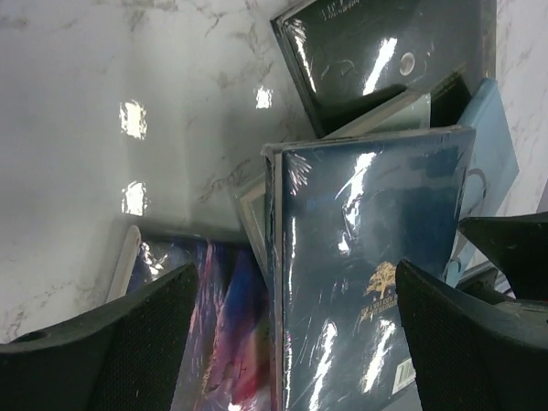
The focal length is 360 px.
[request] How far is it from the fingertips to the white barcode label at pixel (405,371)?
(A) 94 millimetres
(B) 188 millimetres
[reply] B
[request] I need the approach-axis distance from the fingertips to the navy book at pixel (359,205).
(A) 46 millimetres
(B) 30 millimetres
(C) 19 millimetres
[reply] A
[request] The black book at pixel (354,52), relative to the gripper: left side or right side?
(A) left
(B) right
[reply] B
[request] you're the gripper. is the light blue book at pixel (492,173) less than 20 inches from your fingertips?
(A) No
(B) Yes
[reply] B
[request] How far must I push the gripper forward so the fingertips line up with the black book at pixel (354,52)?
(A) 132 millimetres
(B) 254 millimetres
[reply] A
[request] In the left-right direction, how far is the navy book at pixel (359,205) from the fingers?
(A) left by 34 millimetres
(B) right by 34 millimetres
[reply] B
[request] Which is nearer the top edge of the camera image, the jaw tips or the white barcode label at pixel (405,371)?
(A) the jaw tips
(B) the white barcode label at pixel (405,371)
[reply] A
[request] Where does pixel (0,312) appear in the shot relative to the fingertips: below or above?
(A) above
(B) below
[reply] B
